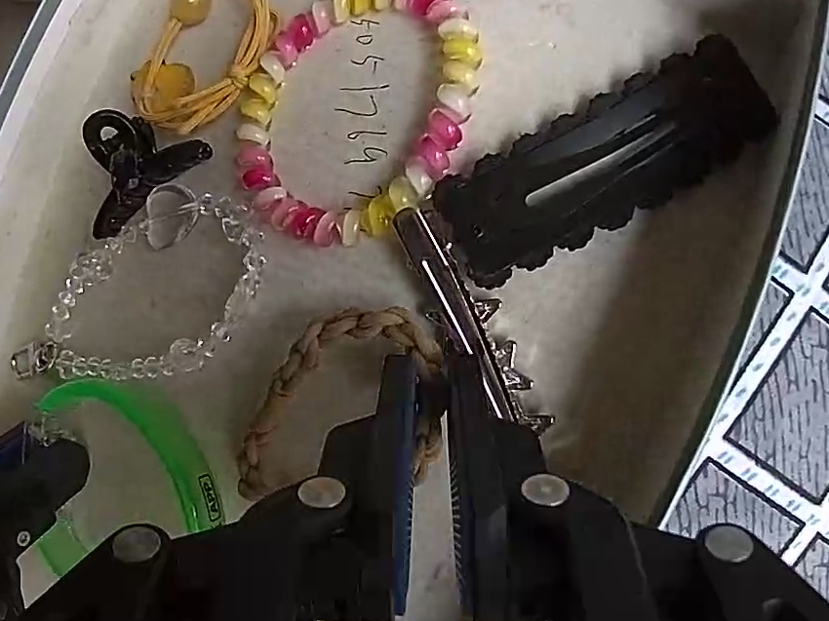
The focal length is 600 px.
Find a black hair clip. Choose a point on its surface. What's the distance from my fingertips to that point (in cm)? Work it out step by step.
Where the fingertips would meet: pixel (430, 389), depth: about 12.9 cm
Black hair clip: pixel (683, 120), depth: about 12.8 cm
Forward = object depth - fingertip depth = 12.8 - 12.9 = -0.1 cm
Right of the fingertips: about 5.8 cm
Down from the fingertips: about -6.0 cm
Distance = sqrt(forward^2 + right^2 + down^2) = sqrt((-0.1)^2 + 5.8^2 + (-6.0)^2) = 8.3 cm
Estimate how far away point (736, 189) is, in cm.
12.6
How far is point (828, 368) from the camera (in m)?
0.119
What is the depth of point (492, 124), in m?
0.145
